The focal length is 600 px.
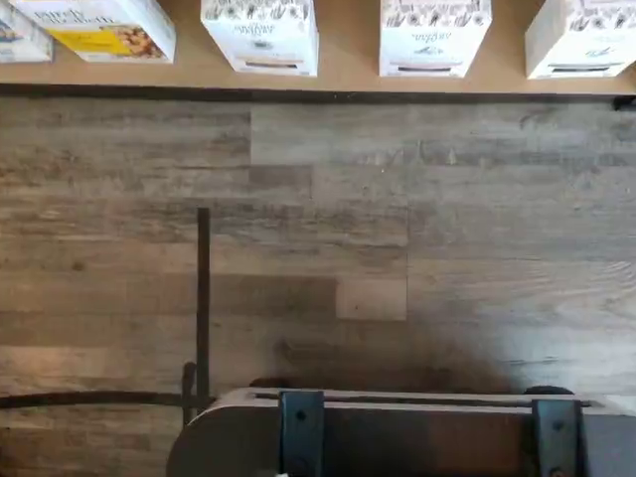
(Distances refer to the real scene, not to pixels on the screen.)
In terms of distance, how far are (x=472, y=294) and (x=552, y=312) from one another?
0.387ft

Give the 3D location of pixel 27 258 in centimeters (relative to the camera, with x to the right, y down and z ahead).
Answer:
(-47.1, 1.5, 95.0)

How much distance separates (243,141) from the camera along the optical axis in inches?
36.85

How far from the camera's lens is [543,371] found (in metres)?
0.887

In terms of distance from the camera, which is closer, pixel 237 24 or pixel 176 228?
pixel 237 24

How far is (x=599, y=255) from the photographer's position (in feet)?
2.927

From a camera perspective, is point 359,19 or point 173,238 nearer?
point 359,19

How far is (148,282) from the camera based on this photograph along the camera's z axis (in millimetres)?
935

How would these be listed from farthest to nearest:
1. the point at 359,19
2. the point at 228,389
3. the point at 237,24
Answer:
the point at 228,389 → the point at 359,19 → the point at 237,24

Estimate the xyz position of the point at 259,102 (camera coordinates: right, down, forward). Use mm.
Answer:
(-104, -229, 937)

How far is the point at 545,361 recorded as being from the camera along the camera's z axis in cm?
88.8

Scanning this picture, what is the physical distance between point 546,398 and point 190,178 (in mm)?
617

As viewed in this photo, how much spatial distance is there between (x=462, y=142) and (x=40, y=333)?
0.718 meters

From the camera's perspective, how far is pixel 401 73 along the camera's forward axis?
83.3 cm

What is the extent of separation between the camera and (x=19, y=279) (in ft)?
3.116

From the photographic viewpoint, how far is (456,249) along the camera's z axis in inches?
35.56

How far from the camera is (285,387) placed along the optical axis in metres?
0.912

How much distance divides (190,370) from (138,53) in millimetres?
468

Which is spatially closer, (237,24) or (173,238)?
(237,24)

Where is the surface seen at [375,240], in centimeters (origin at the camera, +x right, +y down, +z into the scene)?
(7.4, -1.3, 91.2)

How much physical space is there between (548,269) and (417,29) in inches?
16.52

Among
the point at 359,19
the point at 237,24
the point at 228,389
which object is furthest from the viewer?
the point at 228,389

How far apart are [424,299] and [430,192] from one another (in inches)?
6.42
